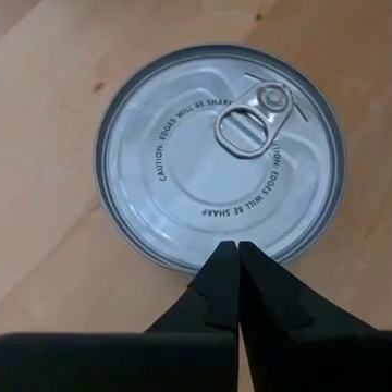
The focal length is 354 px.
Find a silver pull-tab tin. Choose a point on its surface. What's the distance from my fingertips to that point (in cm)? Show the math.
Where the fingertips would meet: at (231, 261), depth ≈ 11.0 cm
Silver pull-tab tin: at (218, 154), depth ≈ 13.1 cm
Ahead = object depth − fingertip depth = 13.1 − 11.0 = 2.1 cm
Right of the fingertips ≈ -0.3 cm
Down from the fingertips ≈ -3.6 cm
Total distance = √(ahead² + right² + down²) = √(2.1² + (-0.3)² + (-3.6)²) = 4.2 cm
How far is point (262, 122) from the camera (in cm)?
13.2
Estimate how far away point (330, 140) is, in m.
0.131
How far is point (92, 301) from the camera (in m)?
0.142
